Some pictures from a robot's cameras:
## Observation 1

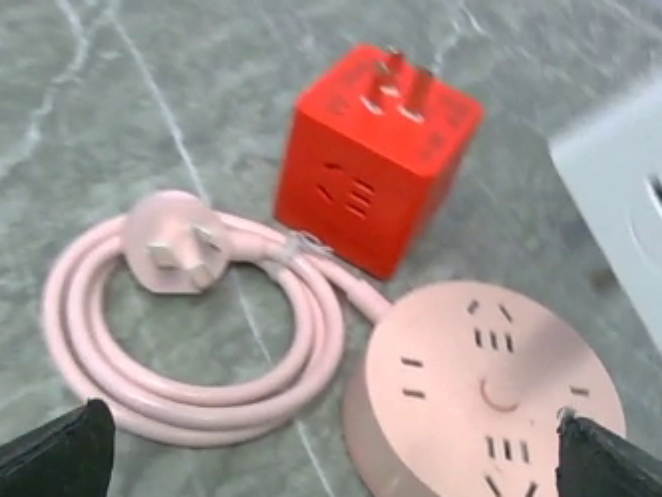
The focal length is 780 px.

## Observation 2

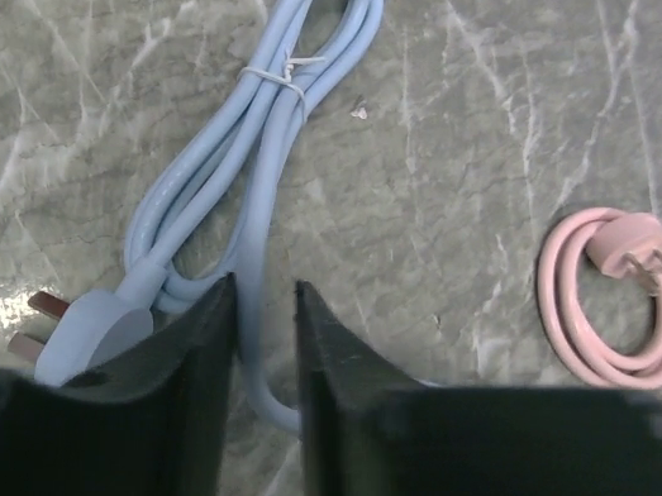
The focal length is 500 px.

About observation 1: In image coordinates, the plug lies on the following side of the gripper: left.
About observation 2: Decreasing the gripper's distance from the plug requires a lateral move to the right.
